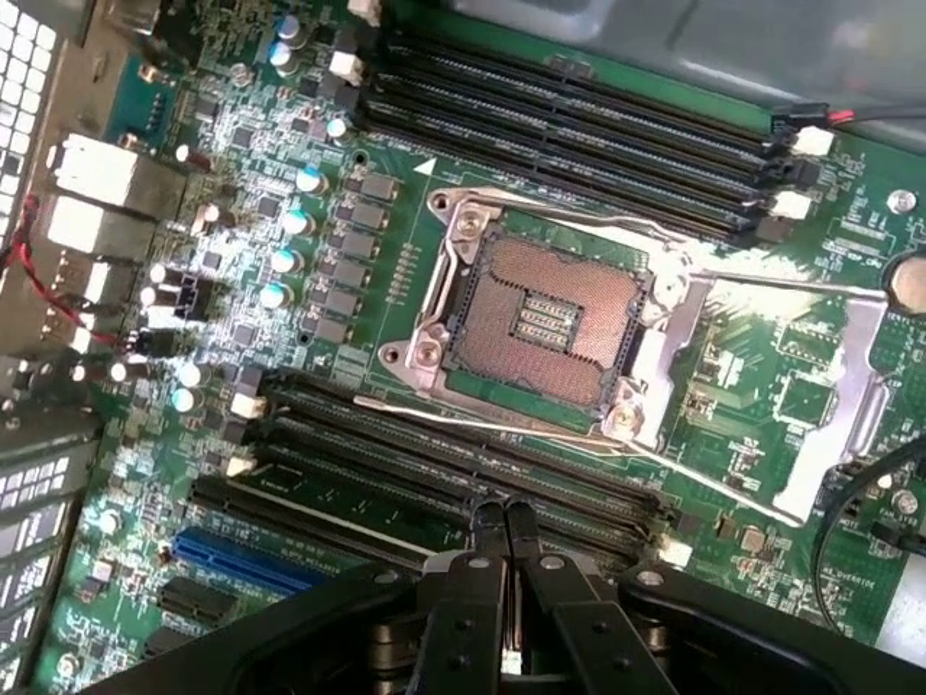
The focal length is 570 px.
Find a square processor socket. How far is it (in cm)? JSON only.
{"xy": [544, 325], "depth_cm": 19.6}
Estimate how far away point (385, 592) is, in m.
0.096
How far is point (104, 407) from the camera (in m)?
0.209
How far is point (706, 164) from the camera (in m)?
0.186
